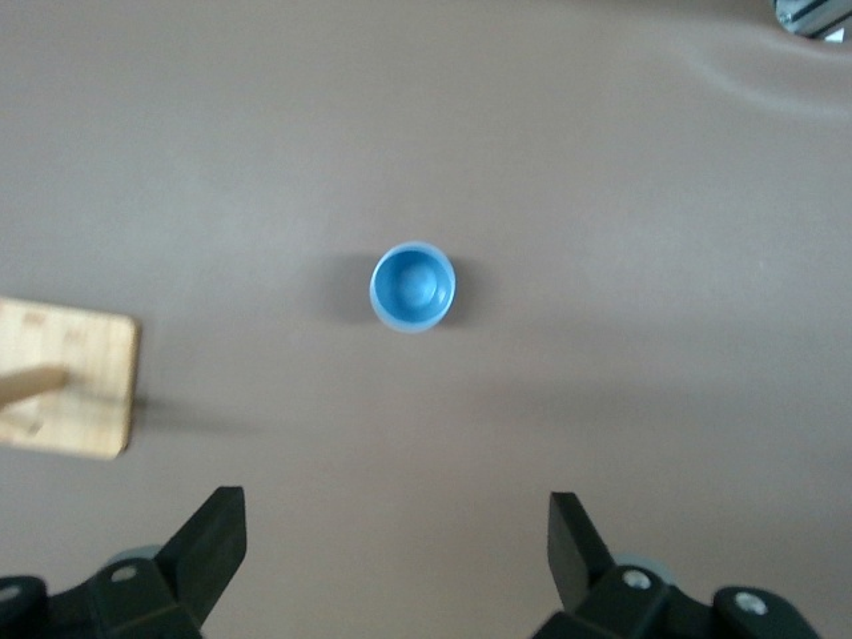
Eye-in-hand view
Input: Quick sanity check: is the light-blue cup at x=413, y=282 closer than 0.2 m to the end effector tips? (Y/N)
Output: N
